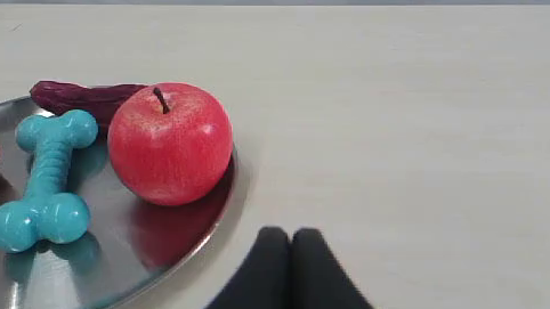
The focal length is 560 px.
If the red apple at (170,143) were stacked directly on top of the turquoise bone at (45,184), which way would the red apple at (170,143) have to shift sideways in the image: left or right?

Left

If the red apple at (170,143) were knocked straight sideways toward the closer of the photo's left and right edges, which edge would it head for, right or left?

Left

To fix the centring error on the shiny steel plate at (62,292), should the camera be rotated left or right?

Left

